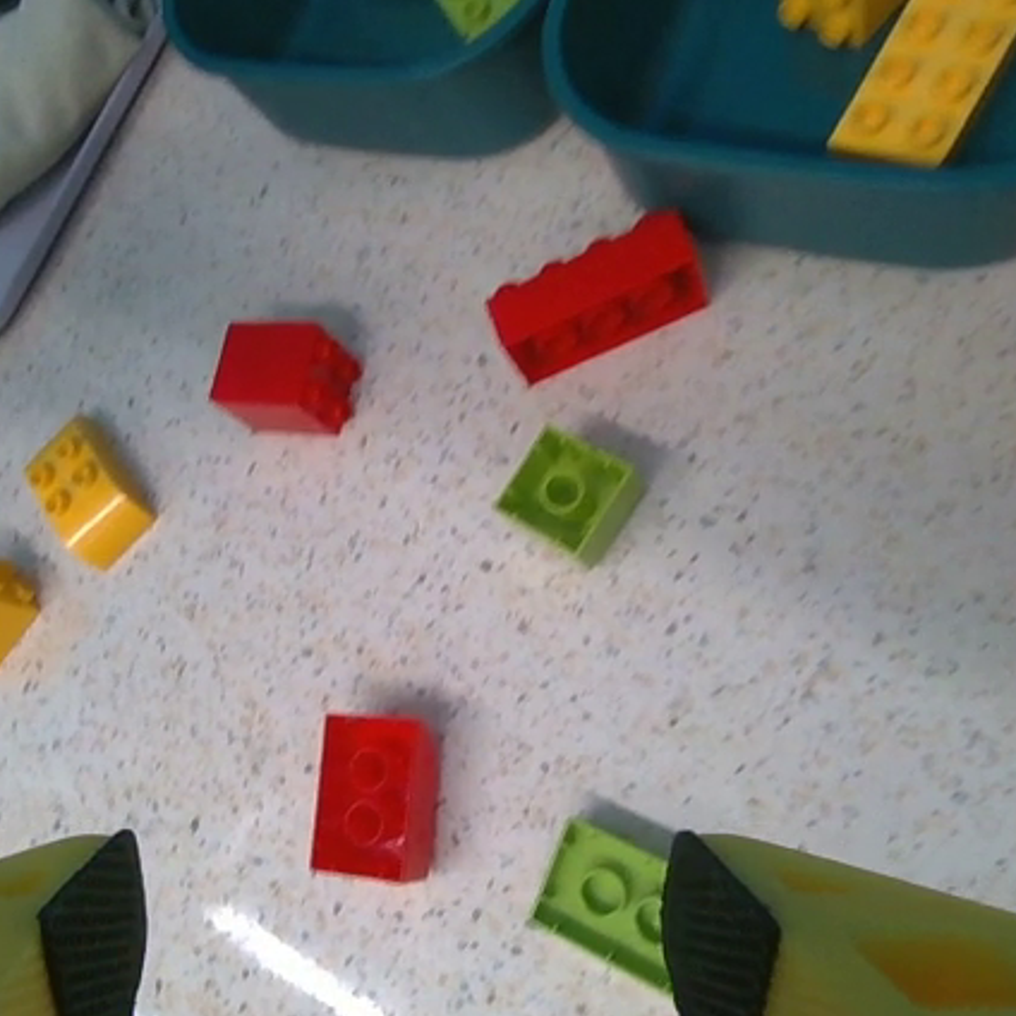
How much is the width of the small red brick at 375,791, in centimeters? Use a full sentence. The estimated width of the small red brick at 375,791 is 3.6 cm.
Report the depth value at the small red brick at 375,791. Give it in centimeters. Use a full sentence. From the viewpoint of this photo, the small red brick at 375,791 is 28.3 cm away.
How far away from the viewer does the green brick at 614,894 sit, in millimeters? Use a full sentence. The green brick at 614,894 appears at a camera distance of 258 mm.
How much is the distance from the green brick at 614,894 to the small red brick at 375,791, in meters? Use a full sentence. The vector from the green brick at 614,894 to the small red brick at 375,791 has a length of 0.074 m.
